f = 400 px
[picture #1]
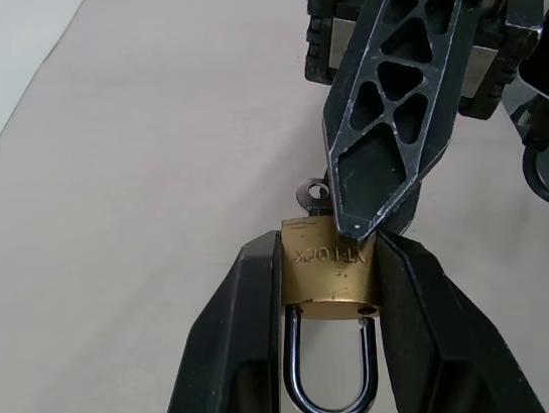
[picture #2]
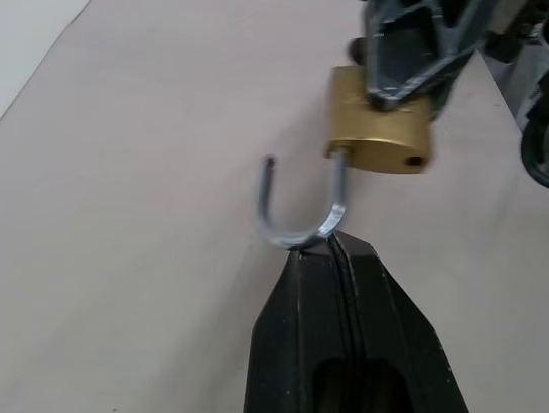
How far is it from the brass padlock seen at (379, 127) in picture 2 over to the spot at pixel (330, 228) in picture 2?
1.0 inches
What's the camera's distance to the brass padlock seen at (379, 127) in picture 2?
3.5 inches
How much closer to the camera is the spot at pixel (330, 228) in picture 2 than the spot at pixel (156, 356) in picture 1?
4.4 inches
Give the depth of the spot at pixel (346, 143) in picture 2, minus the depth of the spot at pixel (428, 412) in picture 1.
1.0 inches
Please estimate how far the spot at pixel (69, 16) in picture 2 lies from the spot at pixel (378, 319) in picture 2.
16.9 inches
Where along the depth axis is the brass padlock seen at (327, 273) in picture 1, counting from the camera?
3.6 inches
